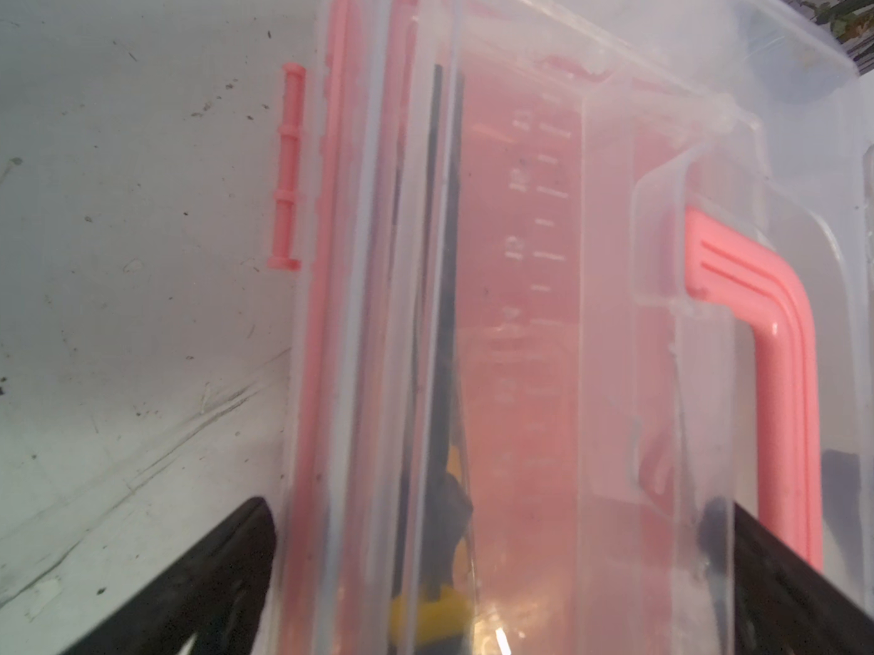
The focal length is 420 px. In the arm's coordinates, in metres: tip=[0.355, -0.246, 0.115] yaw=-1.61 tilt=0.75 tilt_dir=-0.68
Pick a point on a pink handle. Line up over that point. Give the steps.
Pink handle: pixel (737, 275)
Spot straight below the gripper: (386, 434)
Error right in the picture ~ 0.045 m
Error up in the picture ~ 0.052 m
Picture right, in the arm's axes = (cos(yaw), sin(yaw)) = (cos(-1.61), sin(-1.61)) = (-0.039, -0.999)
Picture up, in the arm's axes = (-sin(yaw), cos(yaw)) = (0.999, -0.039)
Move = error right * picture right + error up * picture up = 0.045 * (-0.039, -0.999) + 0.052 * (0.999, -0.039) = (0.050, -0.047) m
New position = tip + move = (0.355, -0.246) + (0.050, -0.047) = (0.405, -0.293) m
Distance to move = sqrt(0.050**2 + (-0.047)**2) = 0.069 m
Already lined up (within 0.02 m)? 0.069 >= 0.02, so no
